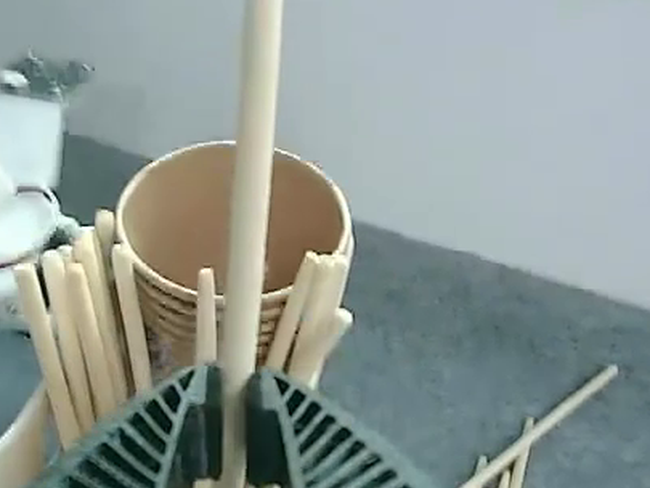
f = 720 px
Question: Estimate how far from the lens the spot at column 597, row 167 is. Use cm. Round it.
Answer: approx. 45 cm

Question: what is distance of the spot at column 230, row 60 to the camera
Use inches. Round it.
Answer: approx. 19 in

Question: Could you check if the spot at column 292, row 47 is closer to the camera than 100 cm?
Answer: yes

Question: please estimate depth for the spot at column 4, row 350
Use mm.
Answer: approx. 392 mm

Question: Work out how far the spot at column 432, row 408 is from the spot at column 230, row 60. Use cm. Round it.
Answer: approx. 27 cm

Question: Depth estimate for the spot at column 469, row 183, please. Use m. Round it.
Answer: approx. 0.48 m

